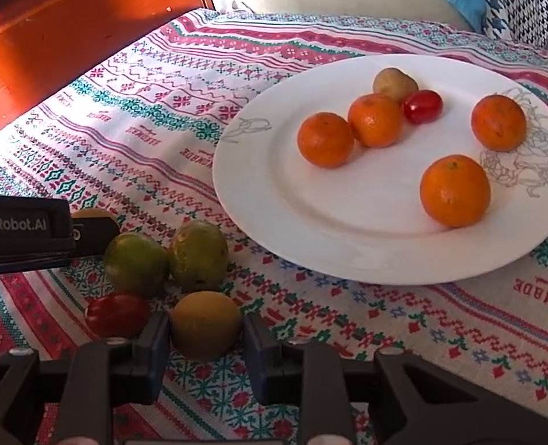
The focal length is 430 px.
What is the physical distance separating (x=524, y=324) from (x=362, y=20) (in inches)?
11.95

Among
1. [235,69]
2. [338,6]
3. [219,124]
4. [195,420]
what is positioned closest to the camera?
[195,420]

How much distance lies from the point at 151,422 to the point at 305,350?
0.287ft

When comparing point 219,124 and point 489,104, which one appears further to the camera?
point 219,124

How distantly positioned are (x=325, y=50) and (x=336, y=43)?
1.2cm

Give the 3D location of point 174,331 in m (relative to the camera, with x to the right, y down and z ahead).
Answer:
(-0.031, 0.035, 0.130)

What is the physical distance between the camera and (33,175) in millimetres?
282

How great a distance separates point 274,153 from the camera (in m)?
0.241

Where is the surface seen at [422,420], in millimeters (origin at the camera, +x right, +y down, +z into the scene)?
(26, 33, 63)

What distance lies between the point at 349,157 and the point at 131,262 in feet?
0.395

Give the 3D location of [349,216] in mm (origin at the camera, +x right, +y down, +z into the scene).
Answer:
(35, -3, 197)

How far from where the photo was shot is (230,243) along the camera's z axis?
0.674ft

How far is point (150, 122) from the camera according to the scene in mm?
310

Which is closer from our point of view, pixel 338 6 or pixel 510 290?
pixel 510 290

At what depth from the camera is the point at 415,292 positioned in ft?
0.534

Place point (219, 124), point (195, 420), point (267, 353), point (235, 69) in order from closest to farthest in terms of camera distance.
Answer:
point (267, 353), point (195, 420), point (219, 124), point (235, 69)

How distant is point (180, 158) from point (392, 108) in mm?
134

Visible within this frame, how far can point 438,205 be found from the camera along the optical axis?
0.559ft

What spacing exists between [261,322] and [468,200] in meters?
0.101

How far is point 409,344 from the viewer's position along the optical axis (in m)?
0.148

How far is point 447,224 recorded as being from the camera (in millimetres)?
173

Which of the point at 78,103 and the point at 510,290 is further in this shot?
the point at 78,103

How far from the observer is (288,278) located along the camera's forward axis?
0.599 feet
